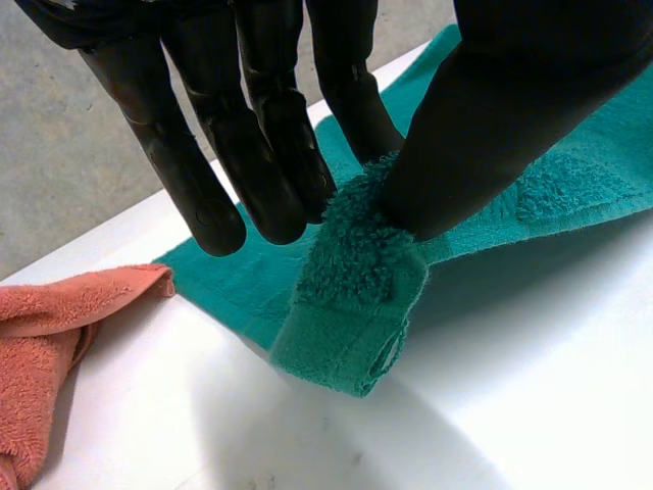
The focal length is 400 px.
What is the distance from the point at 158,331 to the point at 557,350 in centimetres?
25.8

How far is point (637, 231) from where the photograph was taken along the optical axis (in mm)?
214

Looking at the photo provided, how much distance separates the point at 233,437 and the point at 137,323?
0.159 meters

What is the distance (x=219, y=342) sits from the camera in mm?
263

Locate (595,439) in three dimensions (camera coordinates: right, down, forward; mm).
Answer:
(98, 70, 145)

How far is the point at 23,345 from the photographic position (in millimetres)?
251

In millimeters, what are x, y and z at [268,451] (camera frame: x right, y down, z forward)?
(-28, 96, 187)

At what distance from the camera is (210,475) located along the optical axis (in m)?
0.188

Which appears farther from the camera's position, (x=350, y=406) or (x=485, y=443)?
(x=350, y=406)

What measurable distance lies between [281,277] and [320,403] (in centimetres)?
11.6

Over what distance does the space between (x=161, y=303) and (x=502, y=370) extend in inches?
10.20

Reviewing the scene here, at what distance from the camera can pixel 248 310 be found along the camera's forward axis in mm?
279

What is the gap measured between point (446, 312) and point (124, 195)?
58.1 centimetres

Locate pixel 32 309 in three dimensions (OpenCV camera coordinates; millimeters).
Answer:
(-182, 38, 245)

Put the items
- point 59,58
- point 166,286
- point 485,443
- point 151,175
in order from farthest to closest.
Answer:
point 151,175 → point 59,58 → point 166,286 → point 485,443

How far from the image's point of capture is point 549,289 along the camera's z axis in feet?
0.673

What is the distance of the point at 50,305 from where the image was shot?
0.249 m

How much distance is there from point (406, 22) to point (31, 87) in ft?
2.168

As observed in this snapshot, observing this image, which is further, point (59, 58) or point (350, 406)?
point (59, 58)

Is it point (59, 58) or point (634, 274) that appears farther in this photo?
point (59, 58)

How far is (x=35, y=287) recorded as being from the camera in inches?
9.86

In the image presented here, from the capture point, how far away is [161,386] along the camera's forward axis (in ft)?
0.817

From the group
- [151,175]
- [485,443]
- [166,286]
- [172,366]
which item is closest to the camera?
[485,443]
